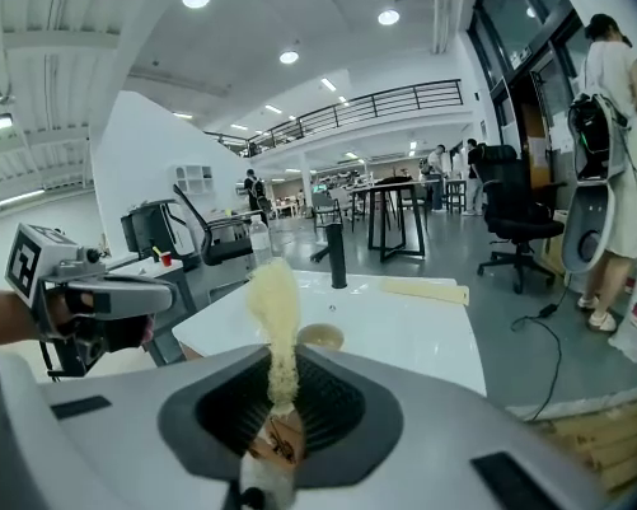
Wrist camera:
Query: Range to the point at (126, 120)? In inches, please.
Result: 71.1 in
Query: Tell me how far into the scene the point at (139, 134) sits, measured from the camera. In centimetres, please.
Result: 211.1 cm
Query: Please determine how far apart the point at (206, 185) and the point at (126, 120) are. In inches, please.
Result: 84.4 in
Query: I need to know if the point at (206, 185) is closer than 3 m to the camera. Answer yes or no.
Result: no
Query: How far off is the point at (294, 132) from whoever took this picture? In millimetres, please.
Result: 6021 mm
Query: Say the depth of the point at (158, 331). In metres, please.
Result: 0.847 m
